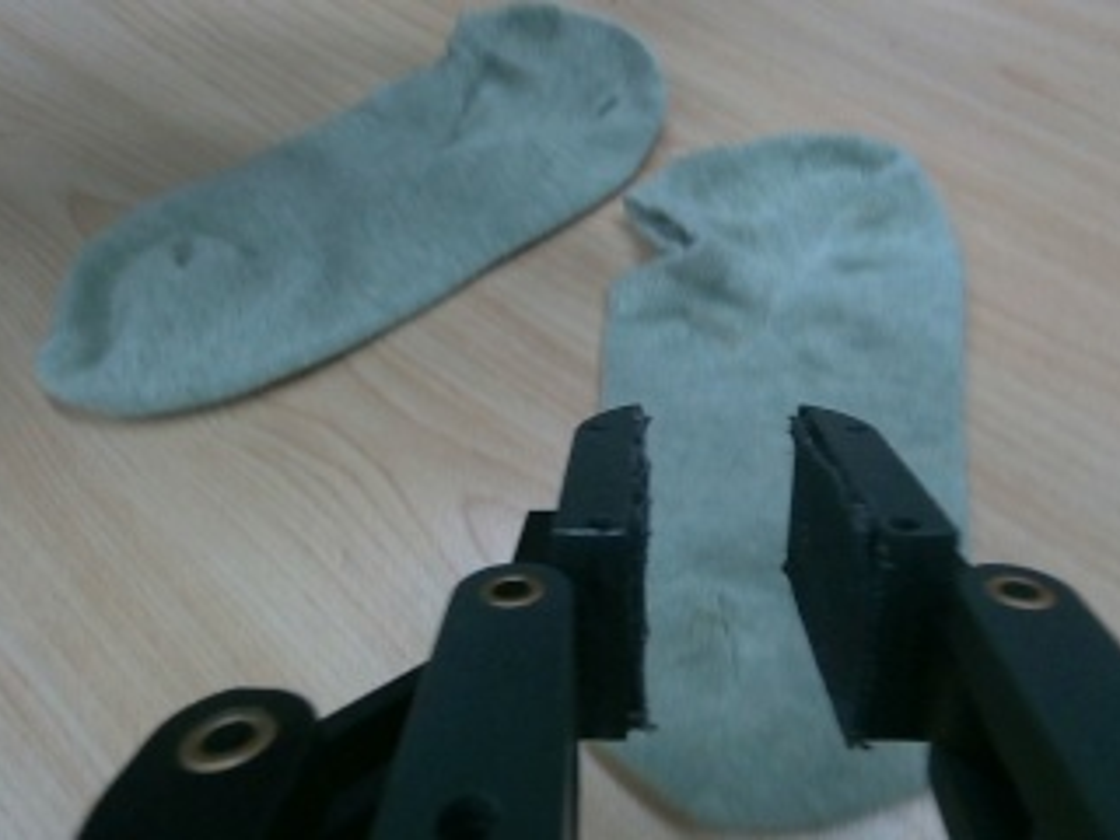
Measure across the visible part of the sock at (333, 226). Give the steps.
True size ≈ 18.0 cm
Edge pixels: (51, 393), (639, 47)
Size in the image = √((639 - 51)² + (393 - 47)²) = 682 px
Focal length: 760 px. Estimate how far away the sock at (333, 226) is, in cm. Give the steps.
Depth = focal length · true size / size in the image = 760 · 18.0 / 682 = 20.1 cm
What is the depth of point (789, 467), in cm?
16.7
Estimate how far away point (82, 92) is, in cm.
23.8
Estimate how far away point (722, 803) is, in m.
0.13
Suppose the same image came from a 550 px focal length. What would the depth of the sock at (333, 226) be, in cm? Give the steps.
Depth = focal length · true size / size in the image = 550 · 18.0 / 682 = 14.5 cm
